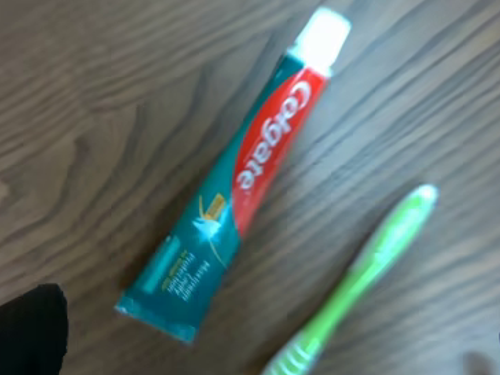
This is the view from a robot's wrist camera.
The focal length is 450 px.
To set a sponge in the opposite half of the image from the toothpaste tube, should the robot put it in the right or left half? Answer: Right.
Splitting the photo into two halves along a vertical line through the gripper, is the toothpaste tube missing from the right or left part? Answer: Right.
